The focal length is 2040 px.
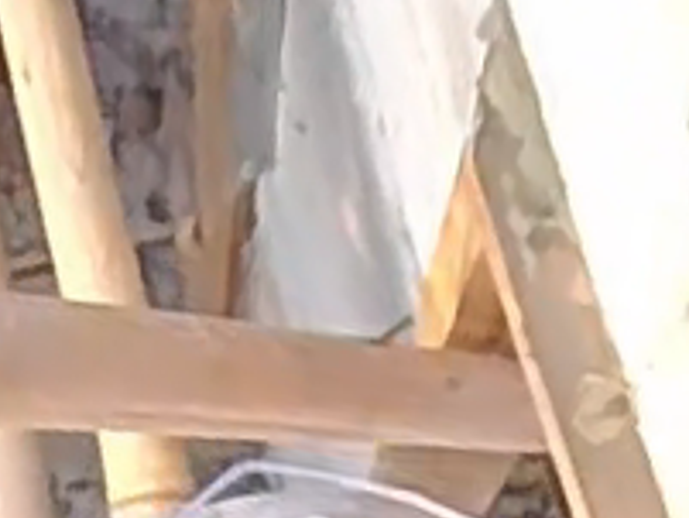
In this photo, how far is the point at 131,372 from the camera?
0.931 metres

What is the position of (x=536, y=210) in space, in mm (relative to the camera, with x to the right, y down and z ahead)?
(91, -23, 990)

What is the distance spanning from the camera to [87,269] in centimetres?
132.1

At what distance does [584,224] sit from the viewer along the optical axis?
0.951 meters

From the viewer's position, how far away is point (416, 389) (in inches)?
43.74

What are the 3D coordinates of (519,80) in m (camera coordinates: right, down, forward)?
(0.083, -0.086, 1.000)

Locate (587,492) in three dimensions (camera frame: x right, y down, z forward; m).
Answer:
(0.114, 0.110, 0.974)

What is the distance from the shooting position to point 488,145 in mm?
1023

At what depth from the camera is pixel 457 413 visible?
1.131 m

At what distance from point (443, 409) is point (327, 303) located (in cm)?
120.1

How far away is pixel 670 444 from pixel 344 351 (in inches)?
8.64

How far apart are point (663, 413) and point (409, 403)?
0.753ft

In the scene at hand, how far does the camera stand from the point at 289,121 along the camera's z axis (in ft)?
6.768

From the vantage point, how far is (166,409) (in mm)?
949

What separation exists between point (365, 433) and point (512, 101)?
197 mm

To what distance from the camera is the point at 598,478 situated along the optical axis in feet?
3.180
